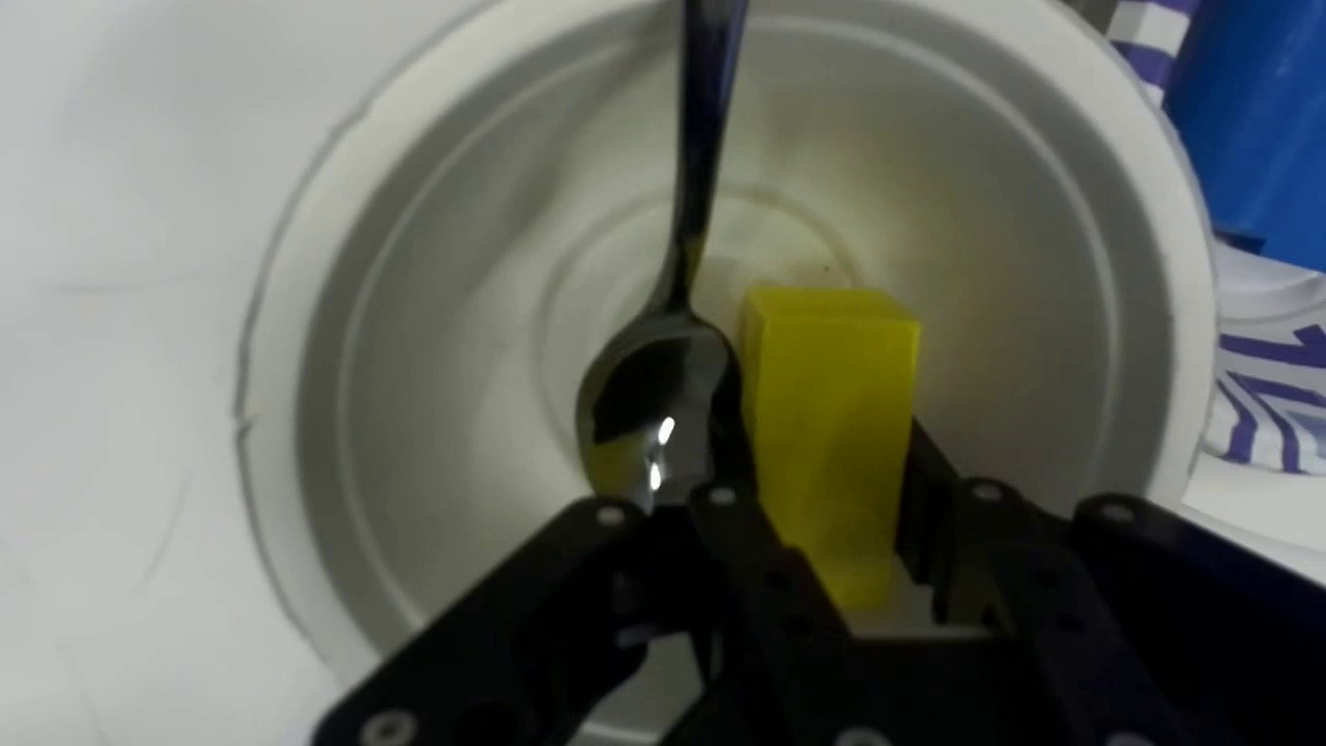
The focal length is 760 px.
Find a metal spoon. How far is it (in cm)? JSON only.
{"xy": [660, 431], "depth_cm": 15.6}
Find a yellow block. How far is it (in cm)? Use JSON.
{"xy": [831, 340], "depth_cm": 14.0}
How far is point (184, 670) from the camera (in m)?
0.18
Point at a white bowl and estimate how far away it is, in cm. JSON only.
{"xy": [955, 169], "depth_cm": 14.0}
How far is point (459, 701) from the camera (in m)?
0.08
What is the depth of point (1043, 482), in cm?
15.6
